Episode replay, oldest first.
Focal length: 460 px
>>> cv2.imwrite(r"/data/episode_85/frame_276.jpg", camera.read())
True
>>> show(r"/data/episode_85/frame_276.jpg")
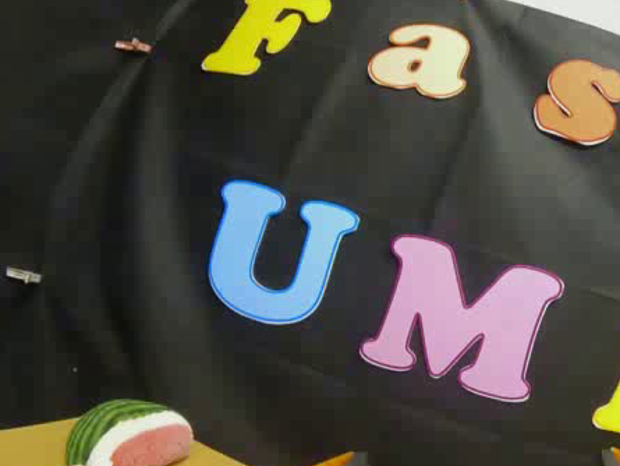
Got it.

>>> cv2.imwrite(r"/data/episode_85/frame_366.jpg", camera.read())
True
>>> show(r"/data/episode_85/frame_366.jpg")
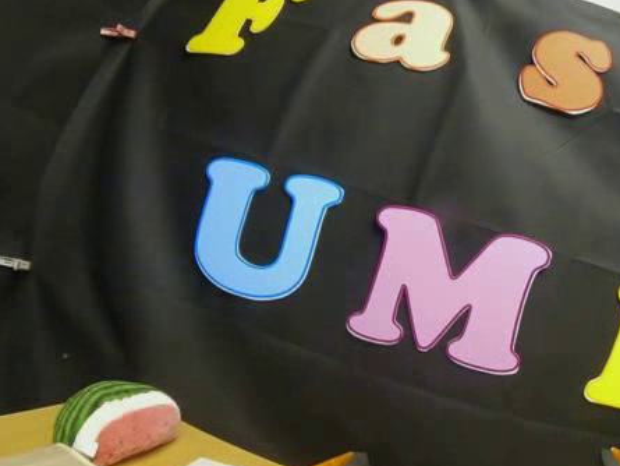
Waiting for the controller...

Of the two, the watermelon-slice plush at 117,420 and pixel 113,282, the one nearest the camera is the watermelon-slice plush at 117,420.
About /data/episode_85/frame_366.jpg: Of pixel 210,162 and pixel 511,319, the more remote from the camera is pixel 210,162.
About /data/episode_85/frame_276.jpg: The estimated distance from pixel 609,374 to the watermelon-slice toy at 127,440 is 94.6cm.
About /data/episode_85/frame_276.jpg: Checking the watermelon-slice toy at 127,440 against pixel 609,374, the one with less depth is the watermelon-slice toy at 127,440.
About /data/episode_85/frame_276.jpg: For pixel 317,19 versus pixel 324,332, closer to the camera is pixel 324,332.
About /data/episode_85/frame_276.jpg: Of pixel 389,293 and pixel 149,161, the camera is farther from pixel 149,161.
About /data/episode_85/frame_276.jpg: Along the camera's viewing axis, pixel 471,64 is 99.7cm out.
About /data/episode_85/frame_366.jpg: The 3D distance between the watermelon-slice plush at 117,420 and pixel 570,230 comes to 95.7cm.
